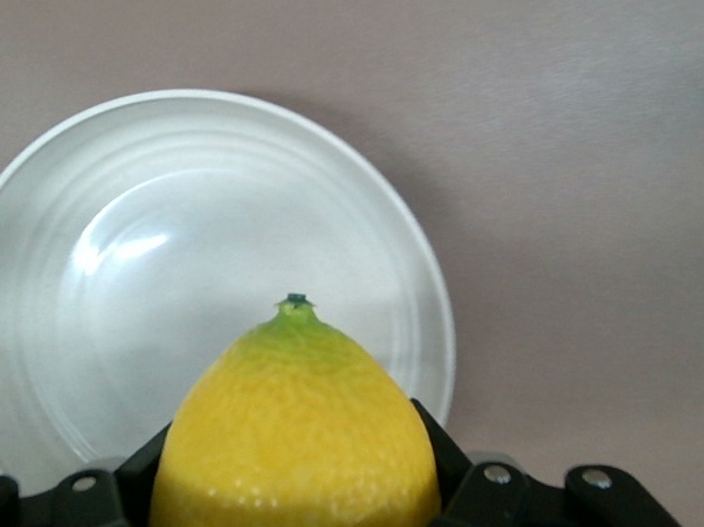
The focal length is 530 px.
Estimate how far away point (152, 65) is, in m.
0.214
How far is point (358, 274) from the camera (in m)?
0.208
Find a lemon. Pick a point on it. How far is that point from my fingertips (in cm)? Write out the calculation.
Where the fingertips would meet: pixel (306, 412), depth ≈ 16.4 cm
Lemon: pixel (297, 444), depth ≈ 9.9 cm
Ahead = object depth - fingertip depth = 9.9 - 16.4 = -6.5 cm
Right of the fingertips ≈ 0.3 cm
Down from the fingertips ≈ -1.8 cm
Distance = √(ahead² + right² + down²) = √((-6.5)² + 0.3² + (-1.8)²) = 6.8 cm
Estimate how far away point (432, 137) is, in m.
0.209
